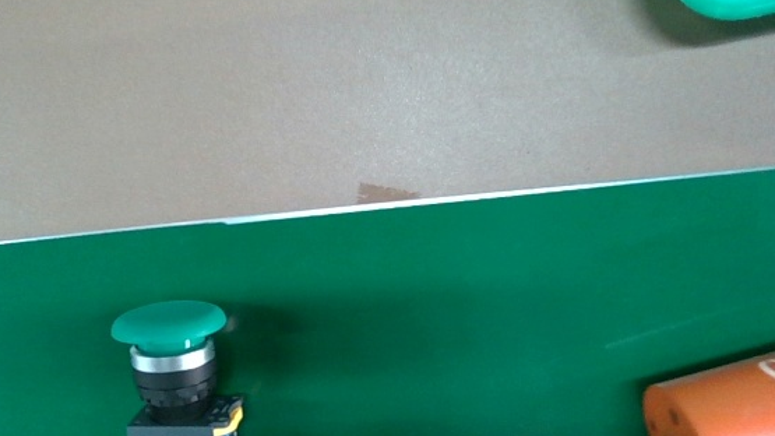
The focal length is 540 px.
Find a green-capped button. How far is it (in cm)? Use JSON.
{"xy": [162, 329], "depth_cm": 17.0}
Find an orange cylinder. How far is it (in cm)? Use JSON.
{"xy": [708, 419], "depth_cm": 16.4}
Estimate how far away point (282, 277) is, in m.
0.201
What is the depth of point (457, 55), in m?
0.252
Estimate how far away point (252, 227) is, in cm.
20.0
